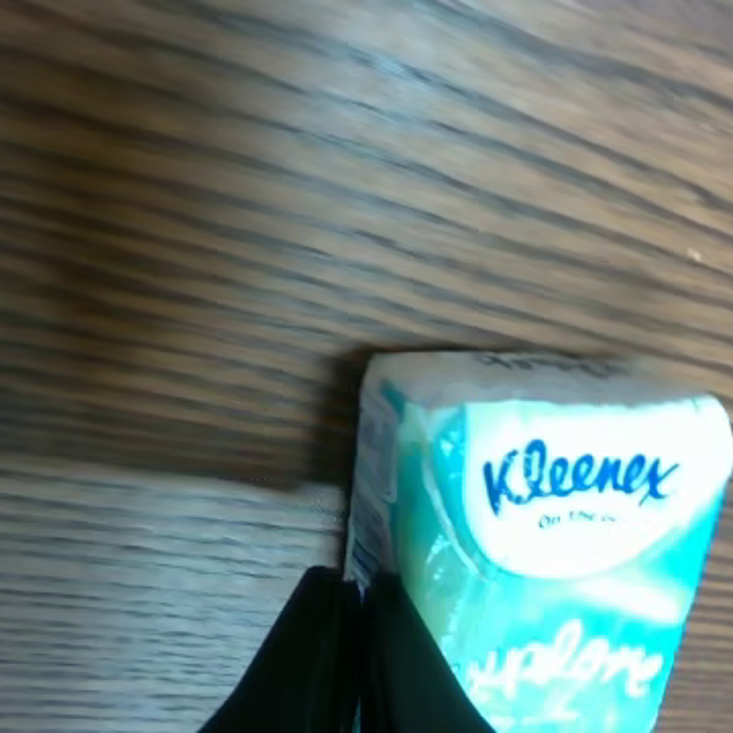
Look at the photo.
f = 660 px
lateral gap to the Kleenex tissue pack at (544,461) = 3 centimetres right.
